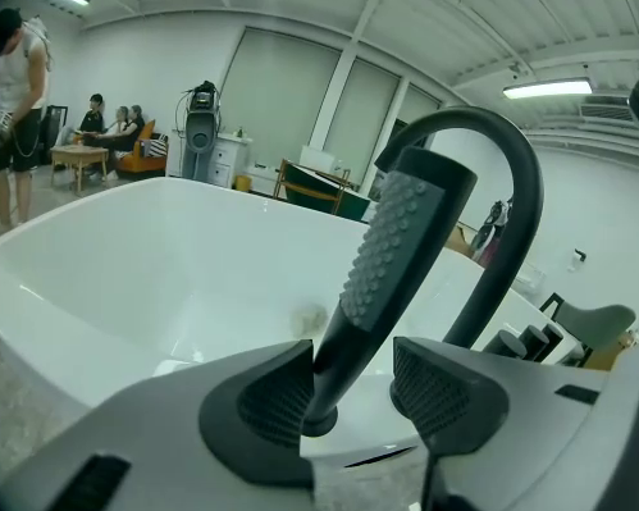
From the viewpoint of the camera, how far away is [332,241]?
31.34 inches

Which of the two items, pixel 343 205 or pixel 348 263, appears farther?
pixel 343 205

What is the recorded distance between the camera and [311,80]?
7.462 feet

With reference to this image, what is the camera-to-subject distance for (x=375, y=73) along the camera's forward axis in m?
2.21

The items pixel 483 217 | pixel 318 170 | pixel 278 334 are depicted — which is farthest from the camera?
pixel 483 217

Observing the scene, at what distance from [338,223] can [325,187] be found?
5.077 feet

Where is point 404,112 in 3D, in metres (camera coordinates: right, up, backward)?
(1.280, 2.326, -2.464)

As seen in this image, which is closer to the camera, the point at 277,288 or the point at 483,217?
the point at 277,288

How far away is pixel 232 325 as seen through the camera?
2.393ft

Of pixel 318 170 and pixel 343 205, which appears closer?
pixel 318 170

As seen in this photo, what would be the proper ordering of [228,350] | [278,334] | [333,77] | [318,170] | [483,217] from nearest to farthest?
[228,350]
[278,334]
[318,170]
[333,77]
[483,217]

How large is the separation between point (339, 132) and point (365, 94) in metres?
0.74

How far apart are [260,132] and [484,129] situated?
3.21m

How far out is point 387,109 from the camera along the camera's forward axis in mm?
2475

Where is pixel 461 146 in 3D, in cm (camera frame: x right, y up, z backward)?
(244.8, 195.3, -256.0)

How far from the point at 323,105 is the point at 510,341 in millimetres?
3190

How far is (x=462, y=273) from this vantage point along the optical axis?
31.68 inches

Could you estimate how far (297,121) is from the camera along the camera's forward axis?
2568 mm

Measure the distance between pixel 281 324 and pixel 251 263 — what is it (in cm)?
28.1

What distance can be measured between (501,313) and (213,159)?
2.99 m

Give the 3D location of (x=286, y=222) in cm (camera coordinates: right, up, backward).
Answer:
(-13.1, 12.9, -75.5)

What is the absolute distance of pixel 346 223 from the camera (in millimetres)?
791

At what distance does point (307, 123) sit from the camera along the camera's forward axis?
259.0 centimetres
